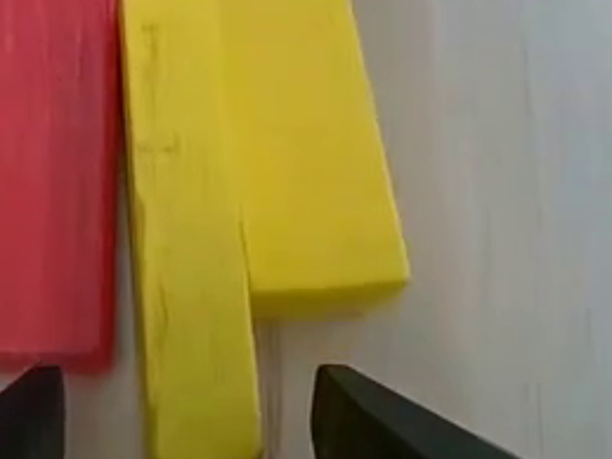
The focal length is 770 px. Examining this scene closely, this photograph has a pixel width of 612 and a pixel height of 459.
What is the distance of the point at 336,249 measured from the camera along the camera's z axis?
0.400 feet

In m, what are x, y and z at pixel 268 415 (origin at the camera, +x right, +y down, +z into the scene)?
(-0.006, 0.030, 0.126)

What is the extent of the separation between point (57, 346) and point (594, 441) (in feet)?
0.296

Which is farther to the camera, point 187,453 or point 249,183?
point 249,183

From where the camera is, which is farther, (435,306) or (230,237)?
(435,306)

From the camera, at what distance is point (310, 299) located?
0.123m

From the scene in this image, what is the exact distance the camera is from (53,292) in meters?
0.111

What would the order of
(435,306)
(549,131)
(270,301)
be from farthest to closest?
1. (549,131)
2. (435,306)
3. (270,301)

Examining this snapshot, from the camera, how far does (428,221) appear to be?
14.8 cm

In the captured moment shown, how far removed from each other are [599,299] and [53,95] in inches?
4.01

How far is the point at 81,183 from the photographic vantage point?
0.386 ft

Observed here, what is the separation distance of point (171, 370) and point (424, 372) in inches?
1.98

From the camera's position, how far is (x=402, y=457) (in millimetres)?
82

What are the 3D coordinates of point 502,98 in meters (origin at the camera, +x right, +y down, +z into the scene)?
(0.037, -0.025, 0.163)

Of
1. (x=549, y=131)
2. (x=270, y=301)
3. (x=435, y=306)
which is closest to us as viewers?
(x=270, y=301)

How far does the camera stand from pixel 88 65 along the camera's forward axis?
0.126m

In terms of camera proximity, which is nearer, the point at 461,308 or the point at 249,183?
the point at 249,183

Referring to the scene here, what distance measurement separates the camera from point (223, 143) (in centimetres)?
12.1

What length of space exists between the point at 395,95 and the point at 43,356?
0.086 metres

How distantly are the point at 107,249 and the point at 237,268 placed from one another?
21 millimetres

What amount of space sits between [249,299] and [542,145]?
2.98 inches

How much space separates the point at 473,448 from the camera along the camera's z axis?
0.275 ft

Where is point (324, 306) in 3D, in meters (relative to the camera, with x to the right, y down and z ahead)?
(0.003, 0.013, 0.128)
